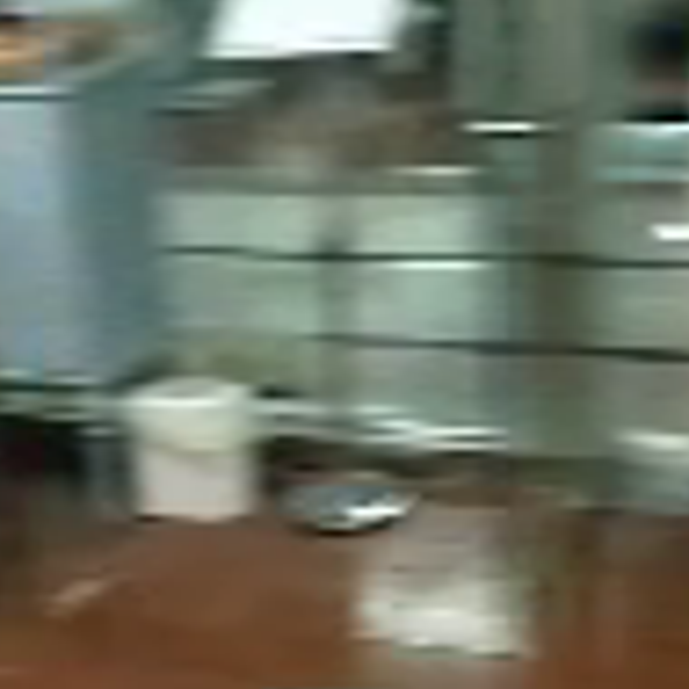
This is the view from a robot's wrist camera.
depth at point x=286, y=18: 2.648m
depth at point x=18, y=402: 2.990m
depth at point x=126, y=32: 2.874m
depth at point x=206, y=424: 2.816m
